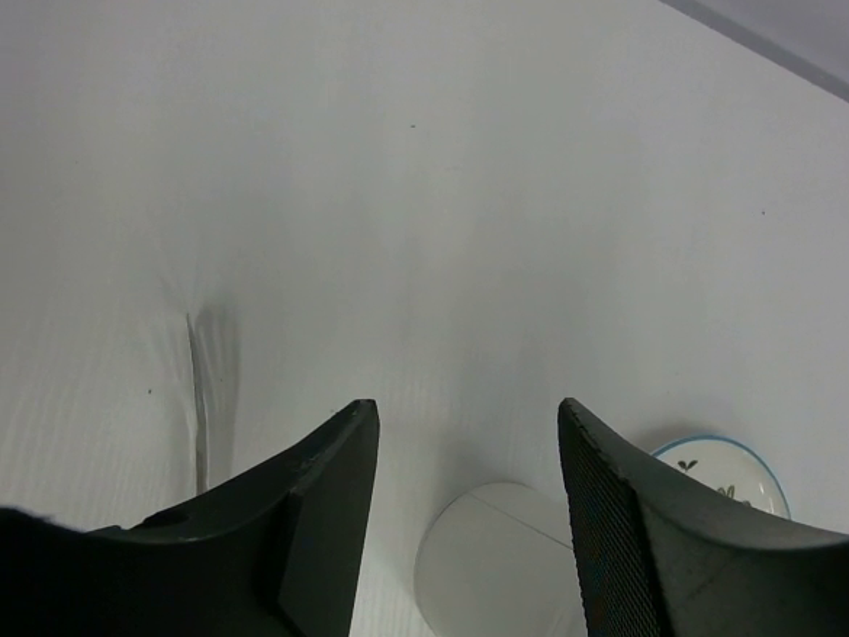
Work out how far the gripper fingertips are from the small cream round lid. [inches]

13.5 inches

